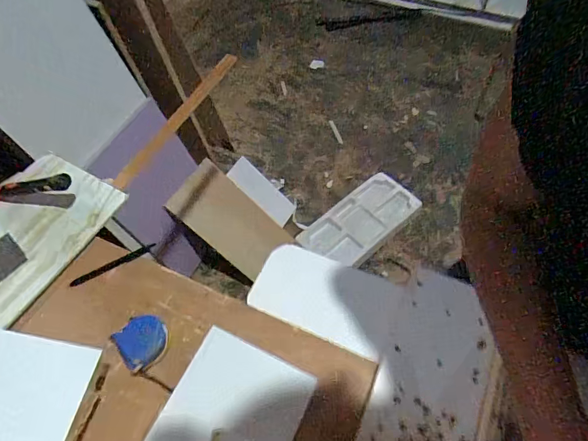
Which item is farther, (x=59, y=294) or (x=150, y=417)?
(x=59, y=294)

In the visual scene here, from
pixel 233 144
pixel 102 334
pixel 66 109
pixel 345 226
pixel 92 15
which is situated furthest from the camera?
pixel 233 144

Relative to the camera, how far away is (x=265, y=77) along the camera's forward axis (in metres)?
1.957

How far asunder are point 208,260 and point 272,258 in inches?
33.05

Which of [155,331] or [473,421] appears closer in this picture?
[473,421]

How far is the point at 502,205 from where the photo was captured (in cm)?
51.7

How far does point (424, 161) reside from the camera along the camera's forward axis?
5.782 feet

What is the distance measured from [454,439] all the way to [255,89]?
5.737ft

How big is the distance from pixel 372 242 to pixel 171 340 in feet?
3.290

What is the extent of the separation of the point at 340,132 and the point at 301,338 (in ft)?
4.615

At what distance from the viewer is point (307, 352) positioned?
555 millimetres

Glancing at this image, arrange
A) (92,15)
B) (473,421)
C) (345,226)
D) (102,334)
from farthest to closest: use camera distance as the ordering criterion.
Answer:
(345,226) → (92,15) → (102,334) → (473,421)

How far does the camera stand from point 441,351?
524 mm

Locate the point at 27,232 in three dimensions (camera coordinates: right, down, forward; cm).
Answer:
(-43.6, 2.0, 65.6)

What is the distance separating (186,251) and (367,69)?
49.13 inches

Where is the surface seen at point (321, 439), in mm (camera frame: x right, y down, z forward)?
(33, 260, 477)

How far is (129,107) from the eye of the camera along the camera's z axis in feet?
3.840

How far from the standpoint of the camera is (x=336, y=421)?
0.489 metres

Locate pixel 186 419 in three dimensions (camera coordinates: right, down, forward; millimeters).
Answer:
(-132, 243, 492)

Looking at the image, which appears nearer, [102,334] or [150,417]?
[150,417]

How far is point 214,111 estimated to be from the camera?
1.695m

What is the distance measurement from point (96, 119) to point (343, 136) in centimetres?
105.3

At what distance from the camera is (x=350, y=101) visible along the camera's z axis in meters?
1.929
